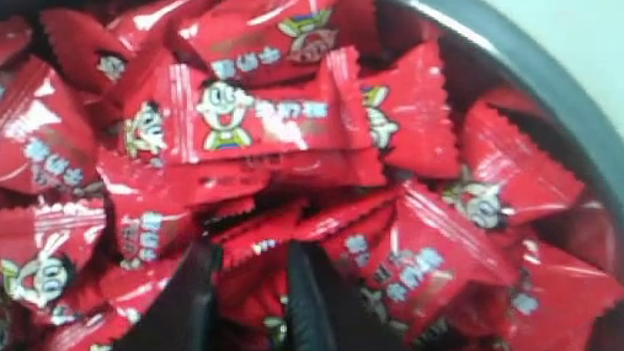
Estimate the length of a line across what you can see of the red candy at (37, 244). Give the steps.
True size ≈ 2.3 cm
Opposite edges: (33, 208), (45, 308)
Size in pixels = √((45 − 33)² + (308 − 208)²) = 101 px
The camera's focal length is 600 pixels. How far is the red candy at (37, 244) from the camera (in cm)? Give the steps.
Distance = focal length × true size ÷ size in pixels = 600 × 2.3 ÷ 101 = 13.7 cm
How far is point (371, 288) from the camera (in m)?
0.133
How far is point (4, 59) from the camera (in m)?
0.134
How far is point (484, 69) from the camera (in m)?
0.121
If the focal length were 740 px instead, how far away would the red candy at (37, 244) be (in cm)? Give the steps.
Distance = focal length × true size ÷ size in pixels = 740 × 2.3 ÷ 101 = 16.9 cm
